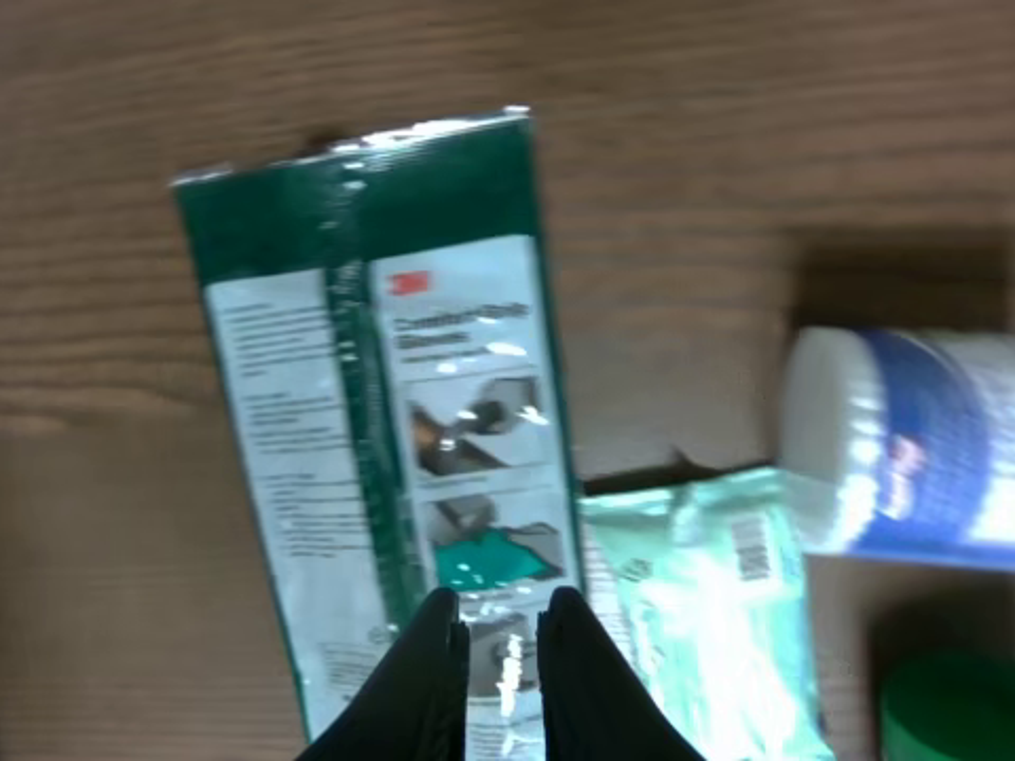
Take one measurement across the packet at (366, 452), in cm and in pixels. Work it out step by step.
Real size ~ 13.1 cm
Endpoints: (247, 467), (566, 429)
Size in pixels = sqrt((566 - 247)**2 + (467 - 429)**2) = 321 px
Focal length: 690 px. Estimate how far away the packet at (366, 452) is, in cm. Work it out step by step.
Distance from the camera = focal length * real size / size in pixels = 690 * 13.1 / 321 = 28.2 cm
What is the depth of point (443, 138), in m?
0.250
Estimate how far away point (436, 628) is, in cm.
7.9
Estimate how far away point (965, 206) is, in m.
0.246
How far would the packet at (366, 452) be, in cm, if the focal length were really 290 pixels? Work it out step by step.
Distance from the camera = focal length * real size / size in pixels = 290 * 13.1 / 321 = 11.8 cm
